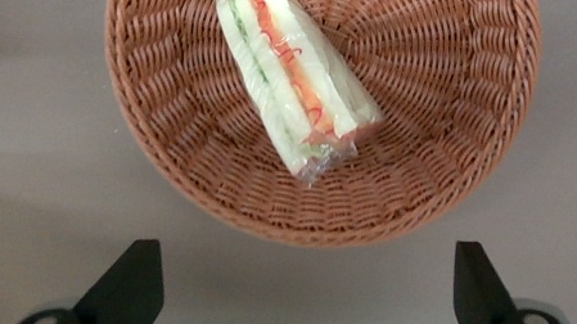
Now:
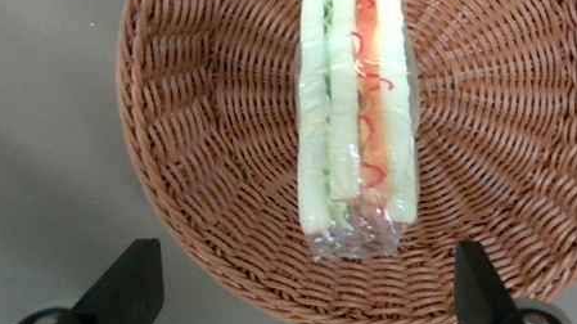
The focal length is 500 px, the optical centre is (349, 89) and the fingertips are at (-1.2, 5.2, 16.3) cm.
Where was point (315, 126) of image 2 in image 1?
[267, 105]
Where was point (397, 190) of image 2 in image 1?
[333, 114]
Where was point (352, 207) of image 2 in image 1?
[313, 143]
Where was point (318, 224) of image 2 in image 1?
[298, 166]
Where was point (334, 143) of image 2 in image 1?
[282, 109]
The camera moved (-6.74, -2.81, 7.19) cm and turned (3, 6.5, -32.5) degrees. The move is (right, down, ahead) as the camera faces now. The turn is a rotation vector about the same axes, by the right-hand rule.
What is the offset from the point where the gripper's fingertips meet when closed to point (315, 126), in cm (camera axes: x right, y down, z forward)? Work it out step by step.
Match in image 1: (267, 105)
Lens distortion: small
With the camera's turn undone = (267, 105) rotated by (-3, -6.5, 32.5) degrees = (207, 67)
Disparity in x = 207 - 315 = -108 px
Pixels from centre = 207 - 349 = -142 px
Depth = (focal length * move right - pixels from centre * move ahead) / disparity = (500 * (-6.74) - (-142) * 7.19) / (-108) = (-3370 - (-1020.98)) / (-108) = -2349.02 / (-108) = 21.8 cm
Right of the camera = (x - centre x) * depth / focal length = (315 - 349) * 21.8 / 500 = -1.5 cm
Down from the camera = (y - centre y) * depth / focal length = (126 - 89) * 21.8 / 500 = 1.6 cm
Offset = (right, down, depth) - fingertips = (-1.5, 1.6, 21.8) - (-1.2, 5.2, 16.3) = (-0.3, -3.6, 5.5) cm
Between the fingers? no
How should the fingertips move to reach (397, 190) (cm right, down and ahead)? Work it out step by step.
Match in image 1: (333, 114)
Lens distortion: small
With the camera's turn undone = (333, 114) rotated by (-3, -6.5, 32.5) degrees = (260, 111)
Disparity in x = 260 - 397 = -137 px
Pixels from centre = 260 - 349 = -89 px
Depth = (focal length * move right - pixels from centre * move ahead) / disparity = (500 * (-6.74) - (-89) * 7.19) / (-137) = (-3370 - (-639.91)) / (-137) = -2730.09 / (-137) = 19.9 cm
Right of the camera = (x - centre x) * depth / focal length = (397 - 349) * 19.9 / 500 = 1.9 cm
Down from the camera = (y - centre y) * depth / focal length = (190 - 89) * 19.9 / 500 = 4.0 cm
Offset = (right, down, depth) - fingertips = (1.9, 4.0, 19.9) - (-1.2, 5.2, 16.3) = (3.1, -1.2, 3.6) cm
Between the fingers? no
